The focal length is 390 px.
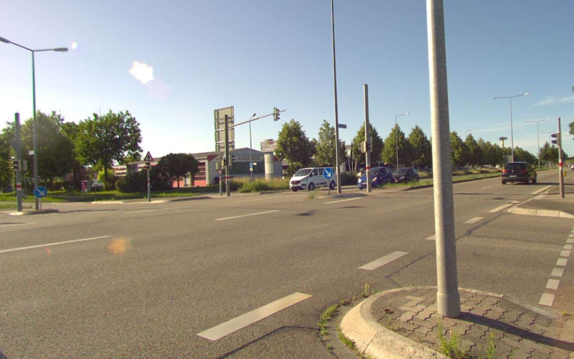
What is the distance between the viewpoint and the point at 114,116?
53.6 m

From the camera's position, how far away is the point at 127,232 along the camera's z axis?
10593mm

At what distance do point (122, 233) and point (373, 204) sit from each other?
9964mm

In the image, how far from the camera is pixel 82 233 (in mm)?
10759

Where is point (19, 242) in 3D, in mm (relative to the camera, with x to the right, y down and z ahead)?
(-6300, 1427, 9733)

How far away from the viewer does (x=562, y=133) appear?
16.6 meters

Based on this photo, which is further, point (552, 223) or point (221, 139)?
point (221, 139)

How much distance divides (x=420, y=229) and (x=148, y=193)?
142 feet

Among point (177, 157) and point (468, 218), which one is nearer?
point (468, 218)

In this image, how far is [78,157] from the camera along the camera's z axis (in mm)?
50368

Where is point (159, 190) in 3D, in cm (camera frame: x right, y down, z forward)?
(-1522, 123, 4804)

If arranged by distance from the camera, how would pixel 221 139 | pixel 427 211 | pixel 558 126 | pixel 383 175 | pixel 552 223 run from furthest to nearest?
pixel 221 139 → pixel 383 175 → pixel 558 126 → pixel 427 211 → pixel 552 223

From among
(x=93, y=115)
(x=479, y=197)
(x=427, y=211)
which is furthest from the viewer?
(x=93, y=115)

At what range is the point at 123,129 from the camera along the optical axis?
52.9 metres

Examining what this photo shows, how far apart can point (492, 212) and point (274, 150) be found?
4125cm

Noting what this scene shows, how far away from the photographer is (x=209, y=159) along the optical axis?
5767 centimetres

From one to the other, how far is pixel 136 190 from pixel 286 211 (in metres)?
37.9

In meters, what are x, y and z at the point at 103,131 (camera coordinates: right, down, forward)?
(-25.17, -6.36, 55.36)

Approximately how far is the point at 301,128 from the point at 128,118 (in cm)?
2315

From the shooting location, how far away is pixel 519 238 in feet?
26.1

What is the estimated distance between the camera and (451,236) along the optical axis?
855 cm

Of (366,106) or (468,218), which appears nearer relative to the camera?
(468,218)

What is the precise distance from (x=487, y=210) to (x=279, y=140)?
38.1 meters
